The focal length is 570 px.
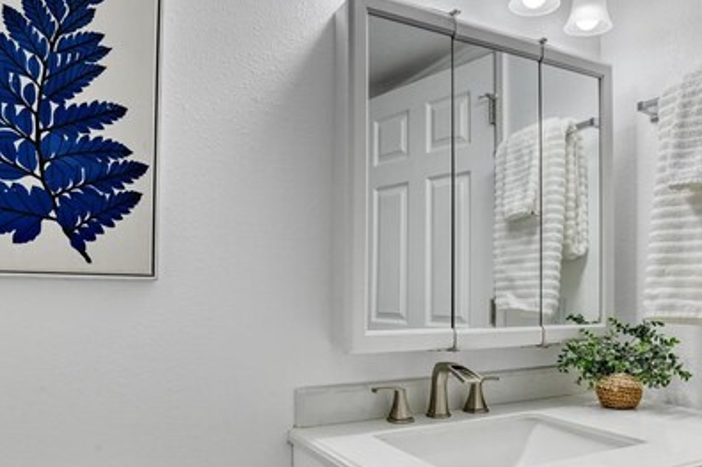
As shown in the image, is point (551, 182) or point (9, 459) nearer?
point (9, 459)

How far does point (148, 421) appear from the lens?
1120mm

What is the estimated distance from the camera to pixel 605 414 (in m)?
1.35

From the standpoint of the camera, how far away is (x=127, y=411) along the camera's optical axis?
1108 millimetres

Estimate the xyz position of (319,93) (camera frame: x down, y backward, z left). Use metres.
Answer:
(-0.32, -1.36, 0.07)

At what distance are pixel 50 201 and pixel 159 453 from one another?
1.73ft

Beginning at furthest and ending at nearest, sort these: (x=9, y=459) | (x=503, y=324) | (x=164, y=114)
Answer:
(x=503, y=324) → (x=164, y=114) → (x=9, y=459)

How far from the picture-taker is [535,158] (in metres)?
1.53

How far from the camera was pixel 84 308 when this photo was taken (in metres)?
1.10

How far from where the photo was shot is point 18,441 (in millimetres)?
1027

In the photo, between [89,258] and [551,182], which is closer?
[89,258]

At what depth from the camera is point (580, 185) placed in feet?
5.26

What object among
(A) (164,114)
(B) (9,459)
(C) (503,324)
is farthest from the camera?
(C) (503,324)

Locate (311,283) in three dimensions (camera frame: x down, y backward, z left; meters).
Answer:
(0.12, -1.30, 0.09)

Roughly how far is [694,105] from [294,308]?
3.49 feet

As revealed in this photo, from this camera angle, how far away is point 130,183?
1153 millimetres

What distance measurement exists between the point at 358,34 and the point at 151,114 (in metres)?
0.48

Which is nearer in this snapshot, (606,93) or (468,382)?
(468,382)

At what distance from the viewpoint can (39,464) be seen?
1036mm

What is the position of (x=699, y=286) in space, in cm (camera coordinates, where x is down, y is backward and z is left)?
(13, -130, -83)

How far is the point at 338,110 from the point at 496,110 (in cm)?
42

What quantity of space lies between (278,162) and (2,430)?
29.4 inches

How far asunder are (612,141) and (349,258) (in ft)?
3.06
